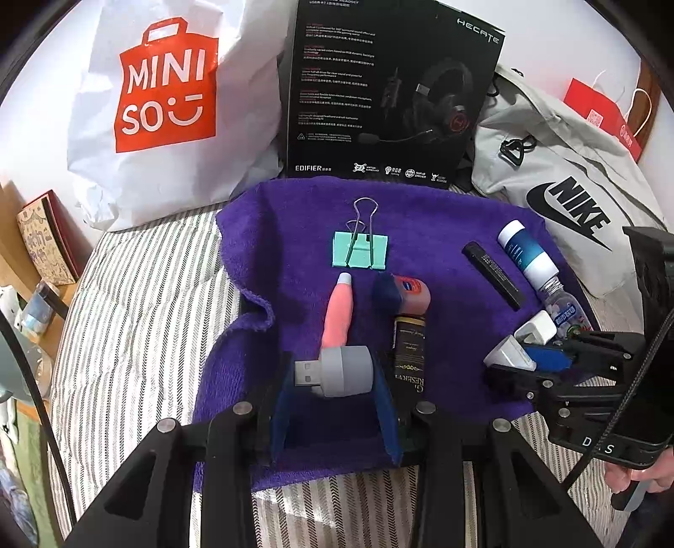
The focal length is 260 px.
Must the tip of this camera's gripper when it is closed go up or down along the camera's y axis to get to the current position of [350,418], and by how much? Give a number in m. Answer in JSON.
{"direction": "down", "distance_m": 0.038}

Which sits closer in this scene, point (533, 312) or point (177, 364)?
point (177, 364)

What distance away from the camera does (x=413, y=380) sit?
5.64 inches

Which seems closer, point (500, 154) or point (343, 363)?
point (343, 363)

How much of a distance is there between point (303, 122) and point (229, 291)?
0.176m

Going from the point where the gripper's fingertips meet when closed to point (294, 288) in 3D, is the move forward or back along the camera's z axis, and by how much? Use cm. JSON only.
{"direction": "forward", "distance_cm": 5.2}

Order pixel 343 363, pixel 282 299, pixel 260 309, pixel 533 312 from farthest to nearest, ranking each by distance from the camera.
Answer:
pixel 533 312 > pixel 282 299 > pixel 260 309 > pixel 343 363

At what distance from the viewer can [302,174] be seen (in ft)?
0.869

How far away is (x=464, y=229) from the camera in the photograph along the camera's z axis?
0.800ft

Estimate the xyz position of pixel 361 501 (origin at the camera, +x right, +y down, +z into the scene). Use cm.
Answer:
(1.6, 12.1, 11.3)

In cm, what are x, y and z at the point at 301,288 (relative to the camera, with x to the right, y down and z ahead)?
(-2.2, -0.2, 18.4)

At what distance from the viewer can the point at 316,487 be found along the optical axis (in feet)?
0.384

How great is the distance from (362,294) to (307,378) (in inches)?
3.66

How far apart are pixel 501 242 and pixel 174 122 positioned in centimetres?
32.1

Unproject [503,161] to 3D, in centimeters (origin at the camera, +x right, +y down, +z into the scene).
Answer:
(21.1, -16.2, 23.9)

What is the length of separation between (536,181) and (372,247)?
0.793 ft

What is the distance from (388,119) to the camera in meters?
0.217

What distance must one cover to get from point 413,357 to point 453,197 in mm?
173

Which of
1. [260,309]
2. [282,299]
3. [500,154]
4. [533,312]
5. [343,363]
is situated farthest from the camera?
[500,154]

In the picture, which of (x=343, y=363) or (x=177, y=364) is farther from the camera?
(x=177, y=364)

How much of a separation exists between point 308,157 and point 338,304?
0.572 ft

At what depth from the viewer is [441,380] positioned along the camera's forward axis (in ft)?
0.509

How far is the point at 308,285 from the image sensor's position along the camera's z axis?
0.611ft

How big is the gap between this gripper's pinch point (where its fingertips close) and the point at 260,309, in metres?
0.047

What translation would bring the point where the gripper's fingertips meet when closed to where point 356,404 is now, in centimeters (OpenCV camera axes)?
(1.4, 3.1, 1.1)

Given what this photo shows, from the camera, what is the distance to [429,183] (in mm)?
291

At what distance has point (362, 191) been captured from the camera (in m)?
0.217
